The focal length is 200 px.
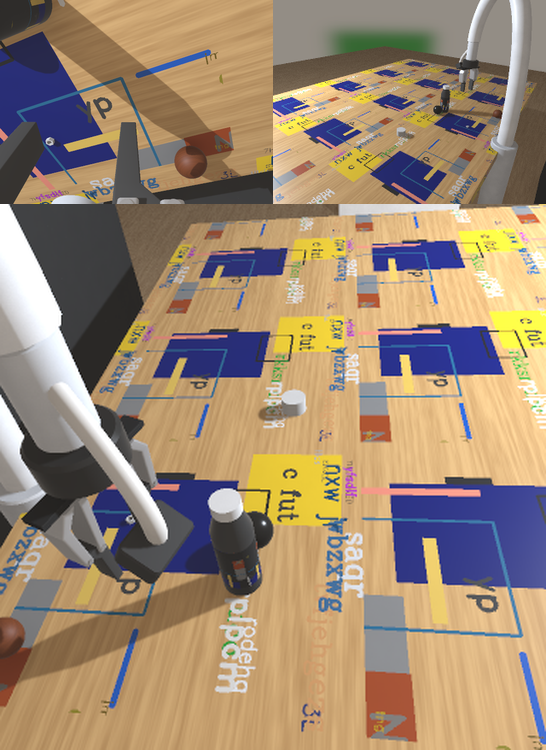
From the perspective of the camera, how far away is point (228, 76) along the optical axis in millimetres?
208

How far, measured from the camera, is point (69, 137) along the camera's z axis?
262 millimetres

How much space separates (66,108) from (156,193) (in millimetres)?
411

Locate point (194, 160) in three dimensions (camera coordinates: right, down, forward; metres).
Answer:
(0.067, 0.068, 0.230)

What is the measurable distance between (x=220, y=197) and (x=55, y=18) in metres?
0.50

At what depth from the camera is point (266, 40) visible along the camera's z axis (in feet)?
0.61

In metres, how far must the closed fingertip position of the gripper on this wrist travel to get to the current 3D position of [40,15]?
0.11

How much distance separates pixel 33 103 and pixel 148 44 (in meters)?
0.15

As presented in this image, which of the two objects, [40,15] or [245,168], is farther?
[245,168]

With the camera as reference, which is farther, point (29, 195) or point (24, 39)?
point (29, 195)

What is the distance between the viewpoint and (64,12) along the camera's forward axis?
181mm

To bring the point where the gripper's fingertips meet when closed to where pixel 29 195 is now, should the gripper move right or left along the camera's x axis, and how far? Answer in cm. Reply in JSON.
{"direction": "left", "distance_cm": 15.0}

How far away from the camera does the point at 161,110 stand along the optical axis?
0.23 meters

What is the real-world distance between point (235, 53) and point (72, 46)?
161 millimetres

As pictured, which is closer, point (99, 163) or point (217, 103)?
point (217, 103)

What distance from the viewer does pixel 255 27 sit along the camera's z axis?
18.2cm

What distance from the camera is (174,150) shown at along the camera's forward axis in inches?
10.52

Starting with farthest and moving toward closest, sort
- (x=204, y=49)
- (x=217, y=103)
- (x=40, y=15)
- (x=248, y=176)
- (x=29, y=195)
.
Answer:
1. (x=248, y=176)
2. (x=29, y=195)
3. (x=217, y=103)
4. (x=204, y=49)
5. (x=40, y=15)

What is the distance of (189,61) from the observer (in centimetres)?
20.1

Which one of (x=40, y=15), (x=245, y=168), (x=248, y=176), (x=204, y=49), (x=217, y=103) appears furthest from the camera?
(x=248, y=176)

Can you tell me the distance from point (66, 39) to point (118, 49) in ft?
0.17

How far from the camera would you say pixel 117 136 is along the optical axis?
0.26 meters

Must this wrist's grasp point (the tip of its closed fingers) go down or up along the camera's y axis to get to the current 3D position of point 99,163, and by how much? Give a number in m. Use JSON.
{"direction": "down", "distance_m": 0.071}

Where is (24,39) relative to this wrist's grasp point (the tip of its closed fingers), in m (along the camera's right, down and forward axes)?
(-0.080, -0.081, 0.086)

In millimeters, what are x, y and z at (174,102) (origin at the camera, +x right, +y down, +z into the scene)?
(43, 1, 228)

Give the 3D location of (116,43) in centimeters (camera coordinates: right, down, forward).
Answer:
(-2.0, -5.8, 19.4)

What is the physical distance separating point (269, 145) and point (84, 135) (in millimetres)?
241
